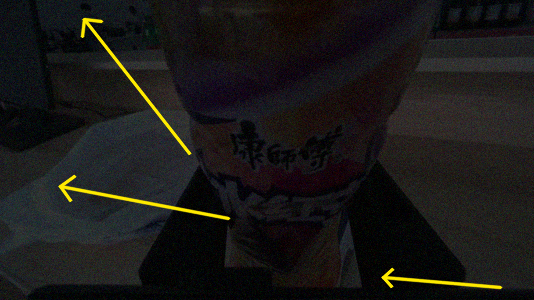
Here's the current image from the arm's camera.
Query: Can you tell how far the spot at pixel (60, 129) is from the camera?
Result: 29.4 inches.
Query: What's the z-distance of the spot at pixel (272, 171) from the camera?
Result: 2.6 inches.
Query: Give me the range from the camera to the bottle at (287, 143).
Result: 2.4 inches.
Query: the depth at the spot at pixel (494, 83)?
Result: 16.3 inches.
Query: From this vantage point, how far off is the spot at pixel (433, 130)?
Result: 19.1 inches.
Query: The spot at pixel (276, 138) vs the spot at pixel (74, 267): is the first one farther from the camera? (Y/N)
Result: N.
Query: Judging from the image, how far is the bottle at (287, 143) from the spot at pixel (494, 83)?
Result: 19.7 inches.
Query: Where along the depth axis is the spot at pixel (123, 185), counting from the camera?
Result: 18.4 inches.
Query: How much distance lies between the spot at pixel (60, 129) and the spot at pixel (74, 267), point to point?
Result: 22.3 inches.
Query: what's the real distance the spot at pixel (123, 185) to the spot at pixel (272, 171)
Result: 18.8 inches.
